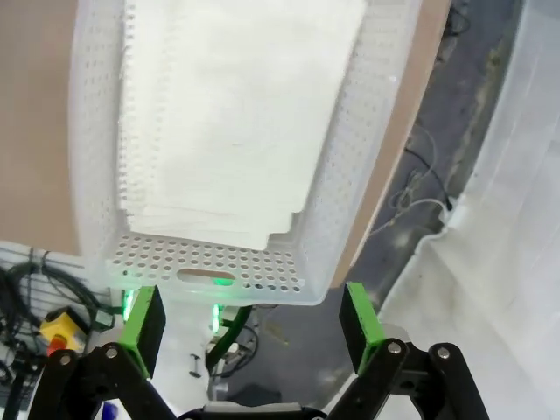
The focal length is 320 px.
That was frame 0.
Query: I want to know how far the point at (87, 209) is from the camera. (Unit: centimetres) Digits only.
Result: 21.3
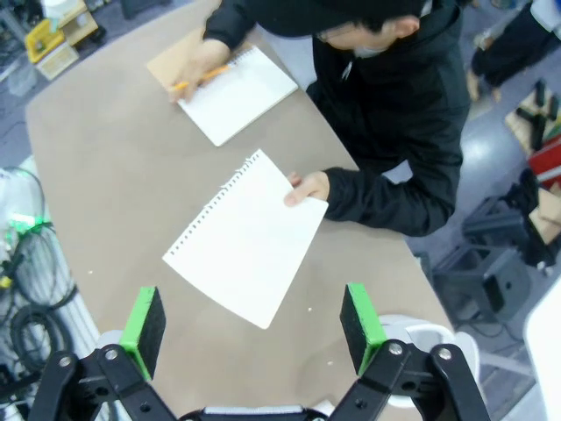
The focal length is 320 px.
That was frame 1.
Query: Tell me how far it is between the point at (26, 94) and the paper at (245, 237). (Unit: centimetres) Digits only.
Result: 210.6
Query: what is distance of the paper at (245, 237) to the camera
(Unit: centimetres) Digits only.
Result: 38.3
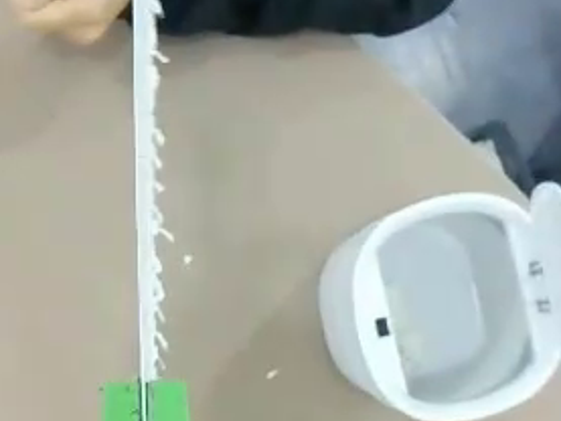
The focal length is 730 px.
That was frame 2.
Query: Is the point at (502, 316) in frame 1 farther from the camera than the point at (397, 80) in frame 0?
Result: yep
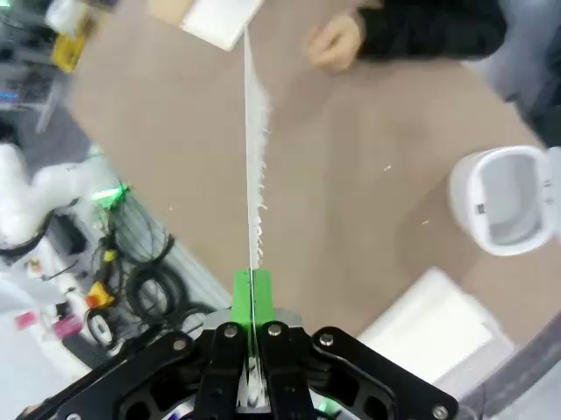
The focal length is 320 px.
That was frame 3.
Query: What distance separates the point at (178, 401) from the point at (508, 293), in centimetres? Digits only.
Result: 56.4
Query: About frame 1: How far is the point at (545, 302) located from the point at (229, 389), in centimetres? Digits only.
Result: 75.6
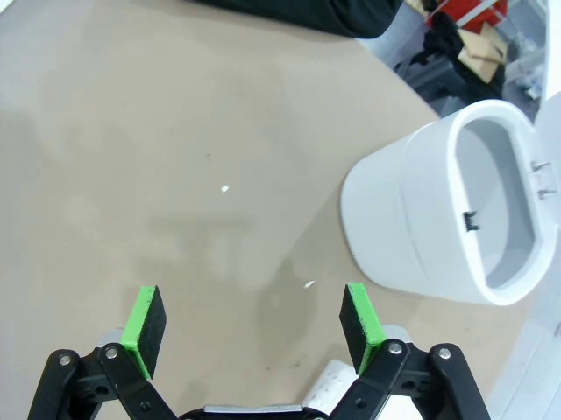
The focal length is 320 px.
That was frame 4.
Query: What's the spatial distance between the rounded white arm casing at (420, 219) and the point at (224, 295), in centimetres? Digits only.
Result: 15.8
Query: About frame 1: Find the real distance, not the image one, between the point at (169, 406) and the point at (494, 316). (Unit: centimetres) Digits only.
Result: 120.3
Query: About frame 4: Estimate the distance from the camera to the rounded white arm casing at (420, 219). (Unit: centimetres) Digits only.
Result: 18.0
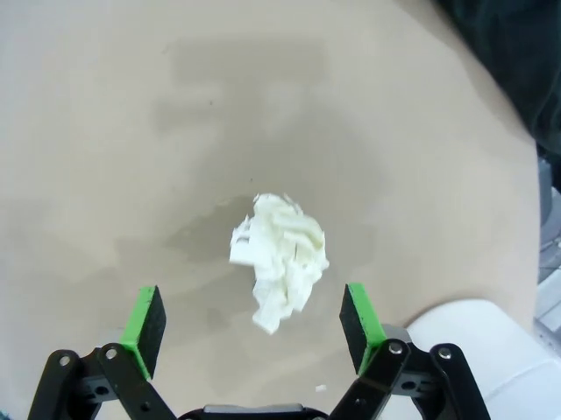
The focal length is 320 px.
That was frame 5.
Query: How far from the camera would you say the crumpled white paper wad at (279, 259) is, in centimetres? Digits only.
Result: 14.6
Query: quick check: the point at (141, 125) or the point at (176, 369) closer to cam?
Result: point at (141, 125)
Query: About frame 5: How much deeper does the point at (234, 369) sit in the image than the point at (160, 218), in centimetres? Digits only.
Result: 4.6
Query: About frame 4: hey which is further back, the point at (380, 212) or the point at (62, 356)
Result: point at (380, 212)
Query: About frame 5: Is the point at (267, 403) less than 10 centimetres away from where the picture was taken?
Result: nope
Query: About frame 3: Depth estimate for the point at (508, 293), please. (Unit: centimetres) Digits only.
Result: 44.9
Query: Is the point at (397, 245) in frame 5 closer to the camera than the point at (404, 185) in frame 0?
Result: yep
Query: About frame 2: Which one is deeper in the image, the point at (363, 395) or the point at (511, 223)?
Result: point at (363, 395)
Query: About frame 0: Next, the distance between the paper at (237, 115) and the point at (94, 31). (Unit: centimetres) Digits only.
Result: 13.9
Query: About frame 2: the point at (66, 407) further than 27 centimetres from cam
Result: yep
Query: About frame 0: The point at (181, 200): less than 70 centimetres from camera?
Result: yep
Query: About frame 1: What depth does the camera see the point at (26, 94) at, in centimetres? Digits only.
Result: 147.0
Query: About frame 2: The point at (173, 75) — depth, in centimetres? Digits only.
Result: 56.6
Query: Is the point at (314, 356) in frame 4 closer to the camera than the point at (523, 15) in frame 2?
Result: yep
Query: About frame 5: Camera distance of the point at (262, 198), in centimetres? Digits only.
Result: 16.0
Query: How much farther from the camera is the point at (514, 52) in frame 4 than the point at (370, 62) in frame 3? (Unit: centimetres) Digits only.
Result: 98.9
